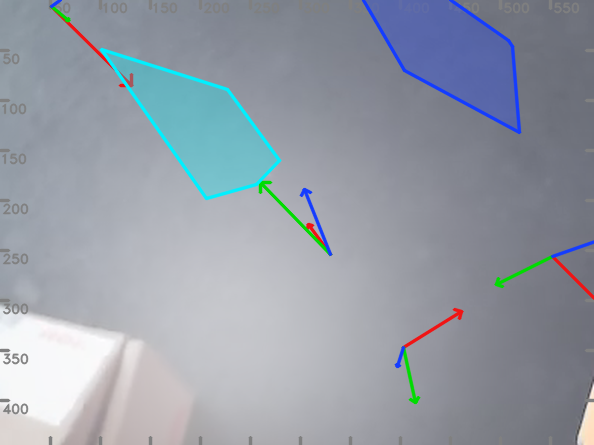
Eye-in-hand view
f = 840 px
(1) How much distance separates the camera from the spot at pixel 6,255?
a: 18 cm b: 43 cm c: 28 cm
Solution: b
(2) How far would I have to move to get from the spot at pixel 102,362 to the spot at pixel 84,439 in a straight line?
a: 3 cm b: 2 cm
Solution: a
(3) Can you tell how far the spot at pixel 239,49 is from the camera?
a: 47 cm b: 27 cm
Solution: a
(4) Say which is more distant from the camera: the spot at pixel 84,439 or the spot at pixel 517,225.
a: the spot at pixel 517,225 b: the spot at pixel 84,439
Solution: a
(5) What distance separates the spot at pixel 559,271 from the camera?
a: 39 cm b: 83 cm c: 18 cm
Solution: a
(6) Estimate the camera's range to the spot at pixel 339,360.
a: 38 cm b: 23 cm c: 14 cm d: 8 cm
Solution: a
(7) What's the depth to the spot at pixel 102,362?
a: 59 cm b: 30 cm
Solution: b
